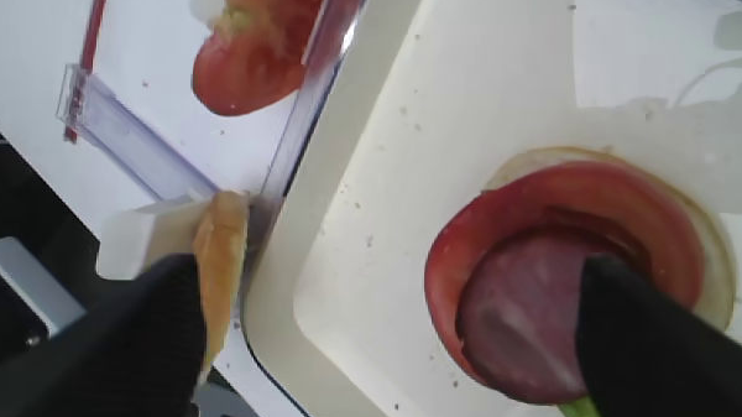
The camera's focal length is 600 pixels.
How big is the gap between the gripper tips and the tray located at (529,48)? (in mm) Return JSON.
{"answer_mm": 127}
